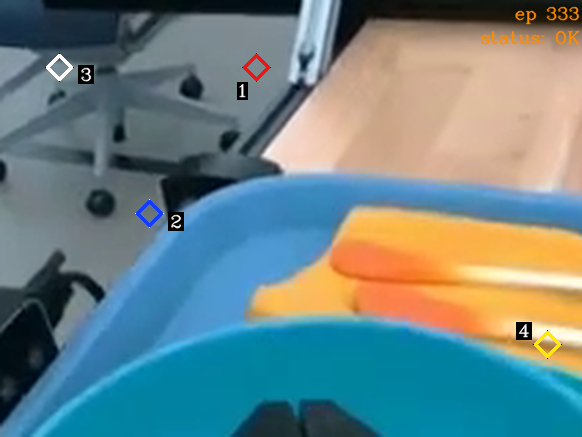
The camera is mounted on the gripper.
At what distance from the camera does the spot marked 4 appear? Around 0.33m.
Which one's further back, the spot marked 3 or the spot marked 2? The spot marked 3 is deeper.
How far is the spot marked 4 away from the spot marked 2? Estimated: 1.73m.
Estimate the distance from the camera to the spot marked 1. About 2.56m from the camera.
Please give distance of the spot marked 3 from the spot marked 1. Somewhere around 0.68m.
